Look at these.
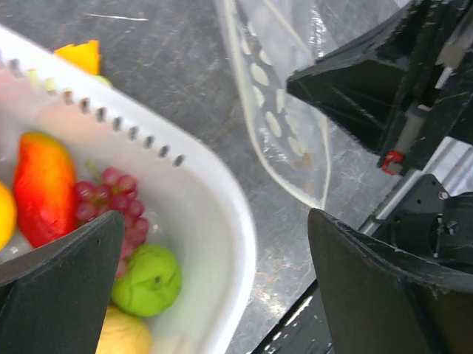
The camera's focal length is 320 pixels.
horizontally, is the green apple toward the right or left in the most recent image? left
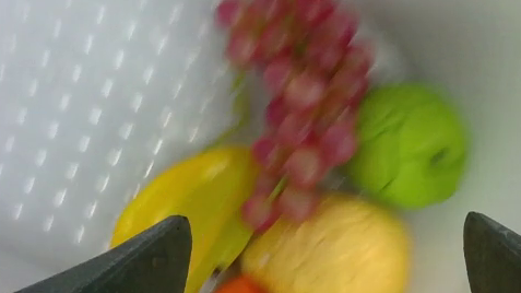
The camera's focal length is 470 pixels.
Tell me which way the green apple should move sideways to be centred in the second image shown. left
